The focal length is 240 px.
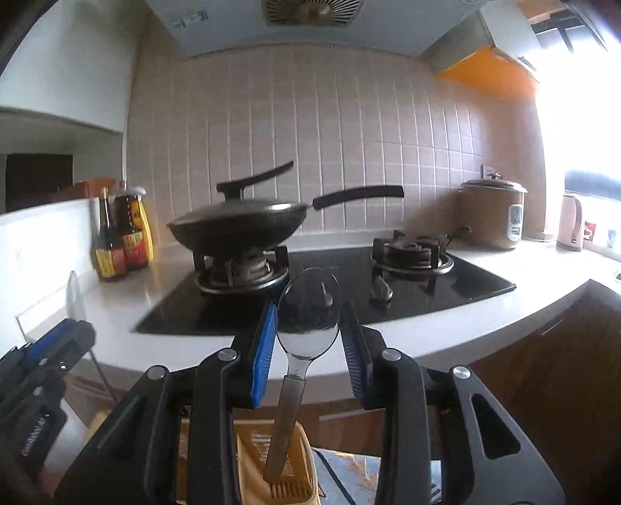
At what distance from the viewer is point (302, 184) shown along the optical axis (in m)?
0.774

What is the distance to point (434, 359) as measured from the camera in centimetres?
25.3

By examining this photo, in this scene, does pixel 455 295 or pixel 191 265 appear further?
pixel 191 265

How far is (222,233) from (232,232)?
17mm

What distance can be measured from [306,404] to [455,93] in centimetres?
118.5

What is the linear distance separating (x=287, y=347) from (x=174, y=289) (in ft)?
1.498

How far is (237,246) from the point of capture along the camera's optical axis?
0.425 m

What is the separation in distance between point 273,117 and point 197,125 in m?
0.268

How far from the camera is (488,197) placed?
2.087 feet

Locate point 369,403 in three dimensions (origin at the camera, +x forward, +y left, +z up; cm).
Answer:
(6.6, -2.0, -5.0)

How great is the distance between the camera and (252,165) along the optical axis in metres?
0.739

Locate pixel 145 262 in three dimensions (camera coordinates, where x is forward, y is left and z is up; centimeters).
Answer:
(66.2, 54.8, -3.2)

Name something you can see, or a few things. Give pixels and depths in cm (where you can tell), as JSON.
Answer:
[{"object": "caddy", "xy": [272, 461]}, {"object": "lidded wok", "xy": [236, 226], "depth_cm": 38.4}, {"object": "rice cooker", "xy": [490, 215], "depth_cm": 64.3}, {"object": "black glass gas hob", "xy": [426, 287]}, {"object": "patterned blue-and-tan mat", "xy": [350, 478]}]

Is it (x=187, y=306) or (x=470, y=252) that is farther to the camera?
(x=470, y=252)

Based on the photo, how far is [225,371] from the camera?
2.80 inches

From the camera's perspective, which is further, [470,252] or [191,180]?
[191,180]

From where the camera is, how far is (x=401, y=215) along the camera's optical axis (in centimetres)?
83.5

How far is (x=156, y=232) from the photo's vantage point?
0.753 metres
